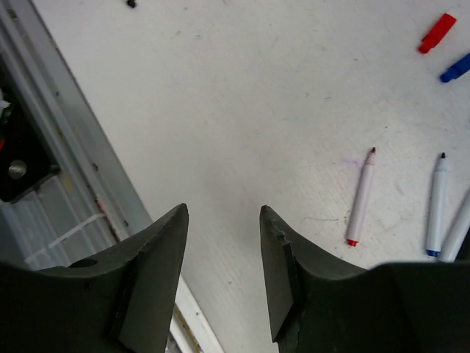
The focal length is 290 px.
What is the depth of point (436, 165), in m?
0.25
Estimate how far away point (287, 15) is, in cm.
27.9
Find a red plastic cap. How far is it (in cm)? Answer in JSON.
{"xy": [443, 26], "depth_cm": 24.7}
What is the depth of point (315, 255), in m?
0.09
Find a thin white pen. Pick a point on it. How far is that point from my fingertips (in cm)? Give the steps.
Where the fingertips would meet: pixel (223, 212), depth: about 14.9 cm
Thin white pen: pixel (360, 207), depth: about 25.3 cm
Forward = object depth - fingertip depth = 25.3 - 14.9 = 10.4 cm
Right of the fingertips: about 11.7 cm
Down from the fingertips: about 0.7 cm
Distance = sqrt(forward^2 + right^2 + down^2) = sqrt(10.4^2 + 11.7^2 + 0.7^2) = 15.7 cm
